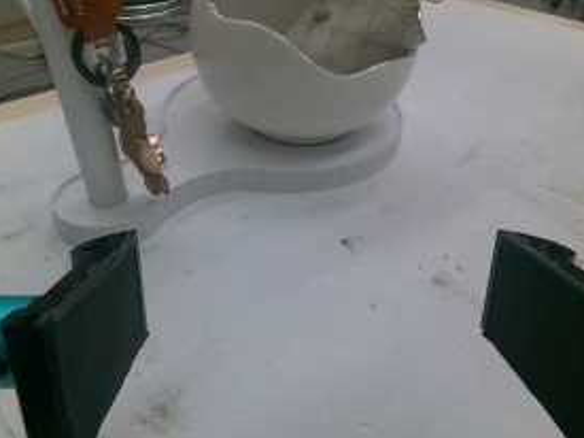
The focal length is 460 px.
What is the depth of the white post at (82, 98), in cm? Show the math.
Real size ≈ 1.8 cm
Edge pixels: (62, 105), (99, 94)
Size in pixels = √((99 - 62)² + (105 - 94)²) = 39 px
Distance from the camera = focal length · real size / size in pixels = 460 · 1.8 / 39 = 21.2 cm
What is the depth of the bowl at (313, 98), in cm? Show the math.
Real size ≈ 12.0 cm
Edge pixels: (198, 71), (410, 71)
Size in pixels = 410 - 198 = 212 px
Distance from the camera = focal length · real size / size in pixels = 460 · 12.0 / 212 = 26.0 cm
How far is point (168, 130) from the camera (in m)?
0.303
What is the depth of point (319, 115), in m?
0.256
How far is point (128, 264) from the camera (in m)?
0.097
